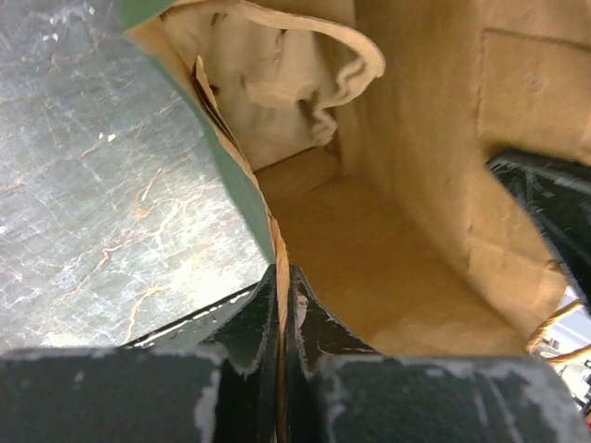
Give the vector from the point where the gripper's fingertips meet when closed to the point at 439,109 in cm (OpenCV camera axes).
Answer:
(7.5, -7.4, 4.7)

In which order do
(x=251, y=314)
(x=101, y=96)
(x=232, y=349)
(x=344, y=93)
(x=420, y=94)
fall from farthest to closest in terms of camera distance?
(x=101, y=96) > (x=344, y=93) > (x=420, y=94) > (x=251, y=314) > (x=232, y=349)

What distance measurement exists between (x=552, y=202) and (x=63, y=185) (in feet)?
1.079

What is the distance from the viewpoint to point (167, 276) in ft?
1.326

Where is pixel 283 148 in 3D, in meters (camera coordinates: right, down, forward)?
(-0.010, -0.058, 0.316)

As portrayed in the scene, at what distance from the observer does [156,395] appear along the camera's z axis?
31 millimetres

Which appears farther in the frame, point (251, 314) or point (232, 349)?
point (251, 314)

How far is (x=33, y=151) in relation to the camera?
0.969ft

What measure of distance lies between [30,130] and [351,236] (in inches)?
9.71

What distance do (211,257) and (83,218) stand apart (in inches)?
5.24

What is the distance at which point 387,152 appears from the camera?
254 mm

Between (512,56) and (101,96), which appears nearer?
(512,56)

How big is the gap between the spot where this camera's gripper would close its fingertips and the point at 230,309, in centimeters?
34.1

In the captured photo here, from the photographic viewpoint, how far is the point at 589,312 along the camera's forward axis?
15.9 cm

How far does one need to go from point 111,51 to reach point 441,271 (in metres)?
0.284

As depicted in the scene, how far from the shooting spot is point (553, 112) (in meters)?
0.148

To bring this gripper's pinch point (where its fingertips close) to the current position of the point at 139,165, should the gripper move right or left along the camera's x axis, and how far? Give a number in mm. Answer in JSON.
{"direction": "left", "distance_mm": 131}

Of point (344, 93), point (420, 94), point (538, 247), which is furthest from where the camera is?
point (344, 93)

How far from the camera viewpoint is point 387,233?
0.268m

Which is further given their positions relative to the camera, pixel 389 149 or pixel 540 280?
pixel 389 149

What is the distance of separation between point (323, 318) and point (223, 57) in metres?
0.218

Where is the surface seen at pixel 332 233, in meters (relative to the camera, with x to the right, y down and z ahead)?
(0.026, 0.008, 0.283)

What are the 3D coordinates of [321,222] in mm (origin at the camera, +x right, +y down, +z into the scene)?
(19, 1, 292)

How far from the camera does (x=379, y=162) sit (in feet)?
0.875

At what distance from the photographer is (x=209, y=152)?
1.234 feet

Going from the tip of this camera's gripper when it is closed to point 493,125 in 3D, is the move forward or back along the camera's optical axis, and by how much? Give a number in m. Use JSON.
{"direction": "forward", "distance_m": 0.023}

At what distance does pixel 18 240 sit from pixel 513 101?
0.350m
